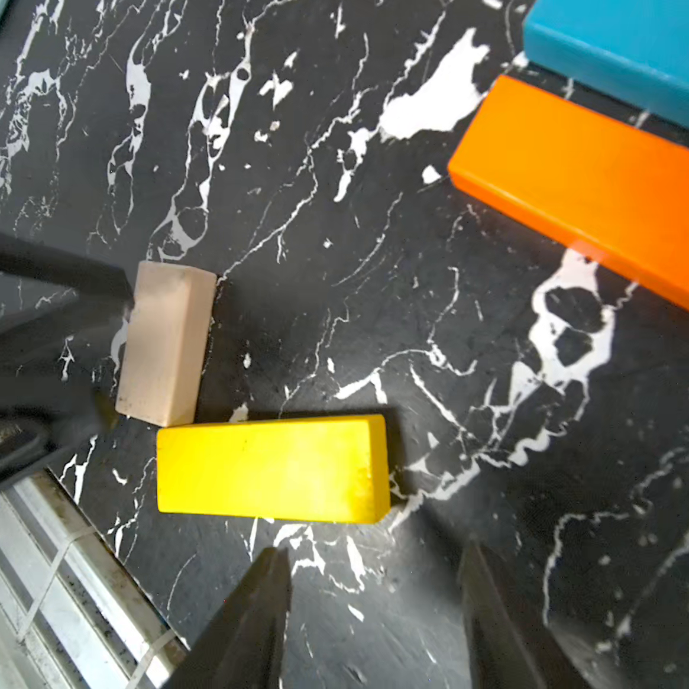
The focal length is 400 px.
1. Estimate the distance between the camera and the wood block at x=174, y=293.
Close to 15.6 centimeters.
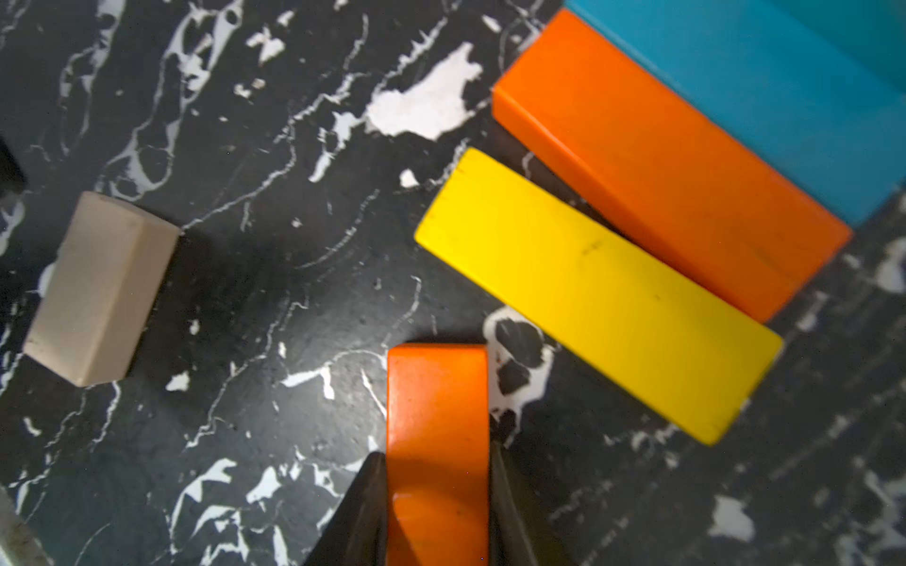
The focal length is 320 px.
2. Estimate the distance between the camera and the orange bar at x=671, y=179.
Close to 8.2 centimeters.
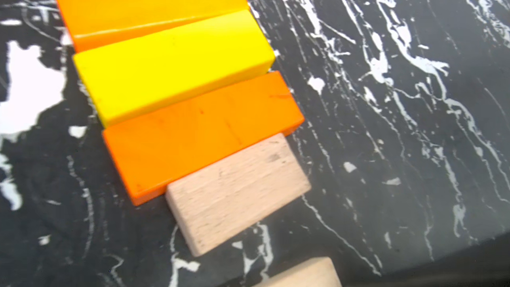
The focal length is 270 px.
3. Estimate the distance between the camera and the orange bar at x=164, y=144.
Close to 10.8 centimeters.
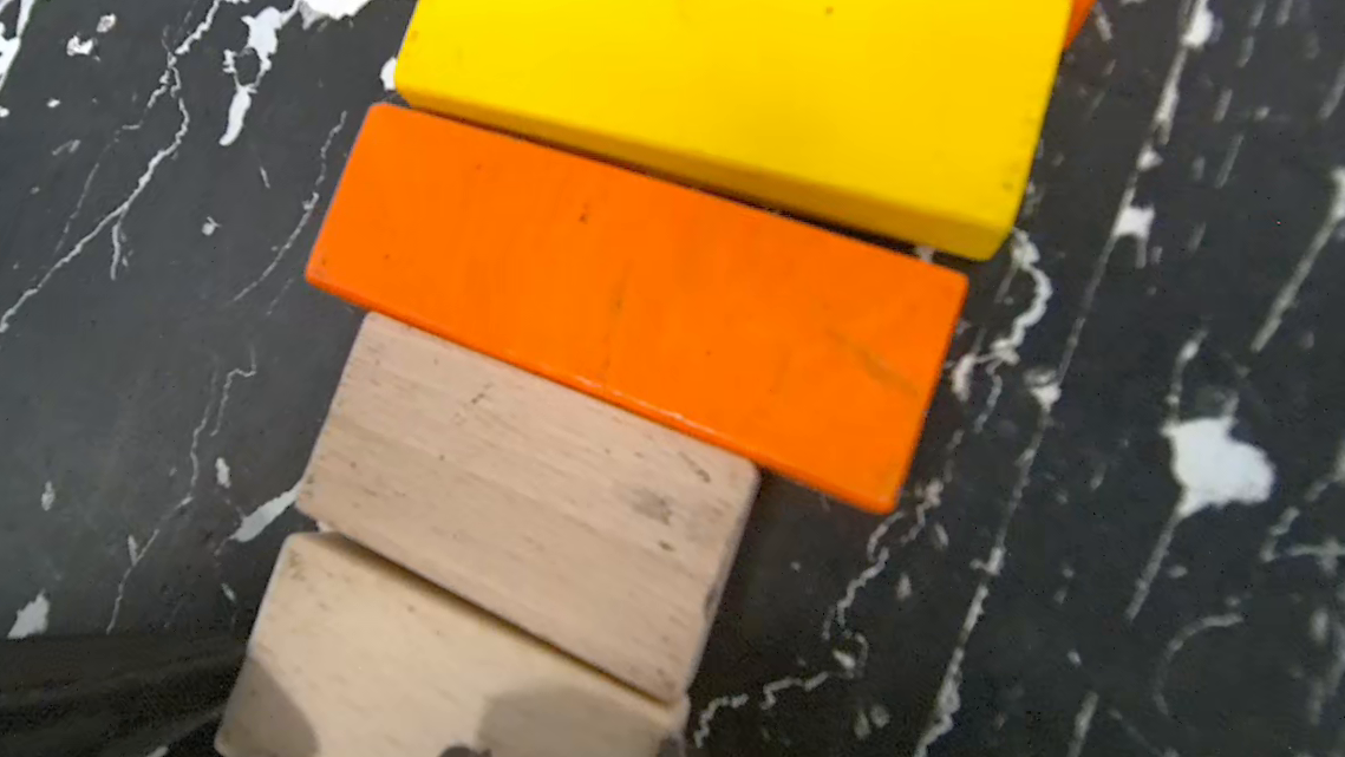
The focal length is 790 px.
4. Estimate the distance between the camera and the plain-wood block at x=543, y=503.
Close to 9.8 centimeters.
